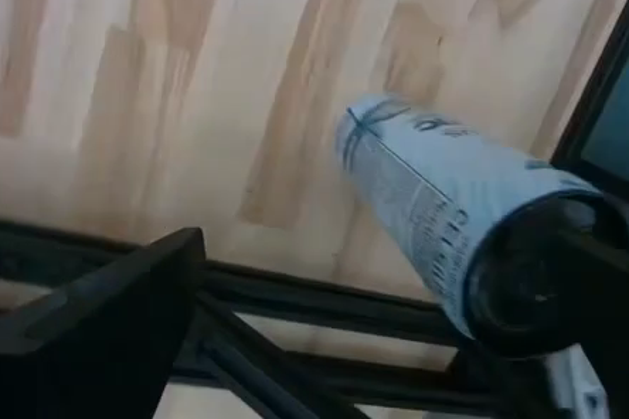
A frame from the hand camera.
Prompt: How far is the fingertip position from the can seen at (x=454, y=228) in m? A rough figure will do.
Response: 0.04 m

